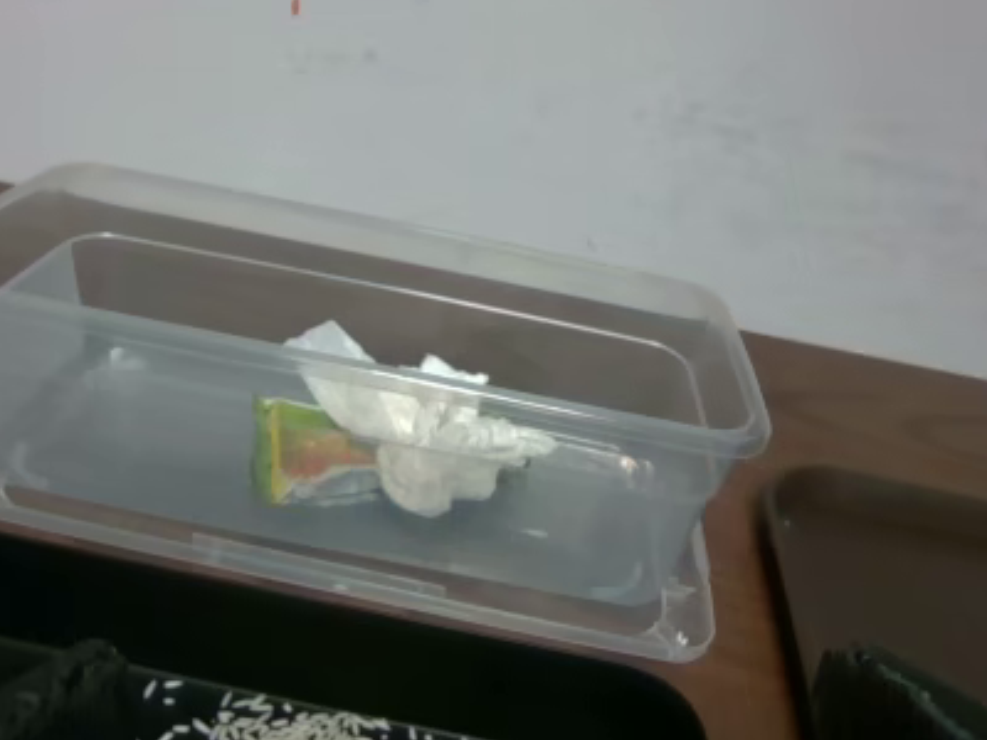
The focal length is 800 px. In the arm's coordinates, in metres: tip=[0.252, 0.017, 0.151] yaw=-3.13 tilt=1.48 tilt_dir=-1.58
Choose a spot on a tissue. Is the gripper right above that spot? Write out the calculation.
Tissue: at (450, 447)
Going straight down, the gripper lands: below the picture
Error right in the picture: about 0.009 m
Error up in the picture: about 0.182 m
Picture right, in the arm's axes = (cos(yaw), sin(yaw)) = (cos(-3.13), sin(-3.13)) = (-1.000, -0.012)
Picture up, in the arm's axes = (-sin(yaw), cos(yaw)) = (0.012, -1.000)
Move = error right * picture right + error up * picture up = 0.009 * (-1.000, -0.012) + 0.182 * (0.012, -1.000) = (-0.007, -0.182) m
Goal = tip + move = (0.252, 0.017) + (-0.007, -0.182) = (0.245, -0.165) m
Length of the move = sqrt((-0.007)^2 + (-0.182)^2) = 0.182 m
Lined up (within 0.02 m)? 0.182 >= 0.02, so no
